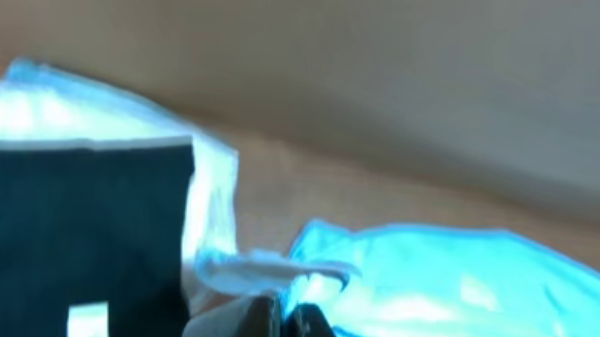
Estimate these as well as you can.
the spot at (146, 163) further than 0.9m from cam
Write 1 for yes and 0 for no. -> 0
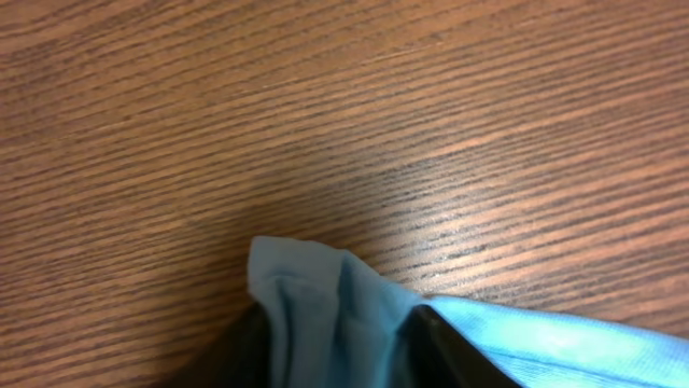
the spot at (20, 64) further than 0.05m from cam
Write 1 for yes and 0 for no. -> 1
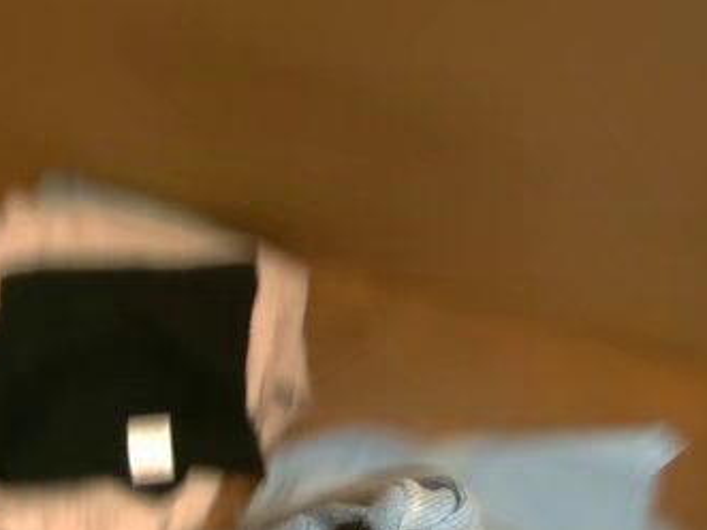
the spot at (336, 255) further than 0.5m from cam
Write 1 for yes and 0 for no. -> 1
